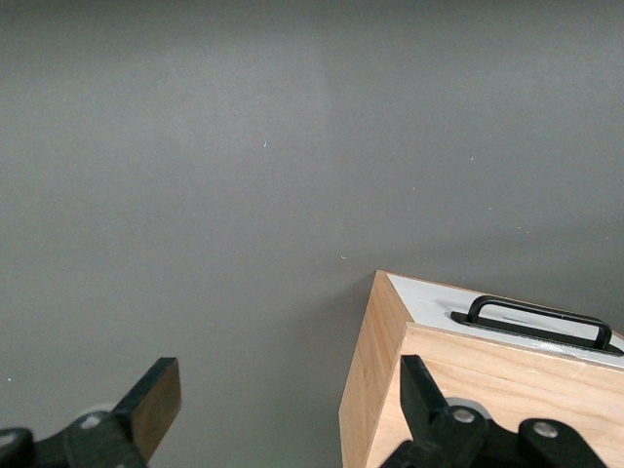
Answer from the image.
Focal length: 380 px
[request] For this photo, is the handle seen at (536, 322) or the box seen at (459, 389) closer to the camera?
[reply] The closer one is the box.
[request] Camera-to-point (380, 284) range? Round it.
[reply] Around 55 cm.
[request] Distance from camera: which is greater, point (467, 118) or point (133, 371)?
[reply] point (133, 371)
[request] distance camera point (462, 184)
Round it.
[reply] The depth is 56 cm.
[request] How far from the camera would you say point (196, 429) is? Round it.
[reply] It's about 64 cm away.
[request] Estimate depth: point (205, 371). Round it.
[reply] I'd say 62 cm.
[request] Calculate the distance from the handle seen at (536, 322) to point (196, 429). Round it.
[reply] About 56 cm apart.
